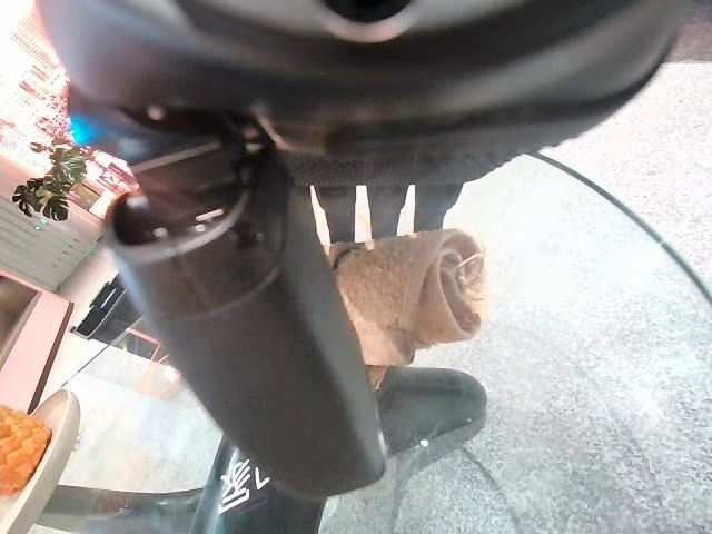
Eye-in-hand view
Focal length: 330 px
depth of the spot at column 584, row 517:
37.8 centimeters.
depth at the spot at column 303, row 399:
7.6 centimeters.
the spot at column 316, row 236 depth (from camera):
7.5 centimeters.
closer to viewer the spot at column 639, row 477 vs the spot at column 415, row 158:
The spot at column 415, row 158.
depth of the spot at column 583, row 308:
49.7 centimeters.
